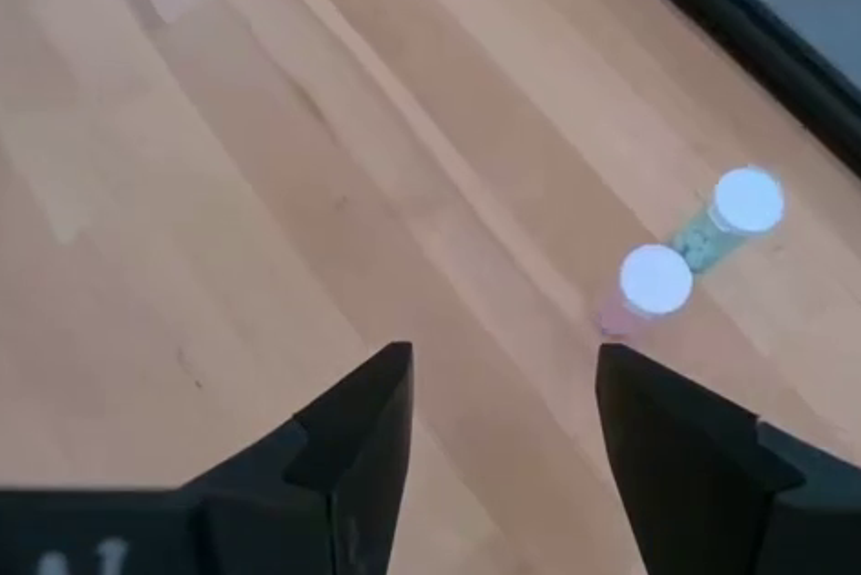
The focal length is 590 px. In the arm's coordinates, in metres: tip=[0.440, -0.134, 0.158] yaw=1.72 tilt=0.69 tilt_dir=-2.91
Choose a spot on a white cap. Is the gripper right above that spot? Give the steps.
White cap: at (657, 278)
Where the gripper would land: (507, 436)
Error right in the picture ≈ 0.056 m
Error up in the picture ≈ 0.052 m
Picture right, in the arm's axes = (cos(yaw), sin(yaw)) = (cos(1.72), sin(1.72)) = (-0.149, 0.989)
Picture up, in the arm's axes = (-sin(yaw), cos(yaw)) = (-0.989, -0.149)
Move = error right · picture right + error up · picture up = 0.056 · (-0.149, 0.989) + 0.052 · (-0.989, -0.149) = (-0.060, 0.048) m
Target = tip + move = (0.440, -0.134) + (-0.060, 0.048) = (0.380, -0.086) m
Length of the move = √((-0.060)² + 0.048²) = 0.077 m
Lined up (within 0.02 m)? 0.077 ≥ 0.02, so no
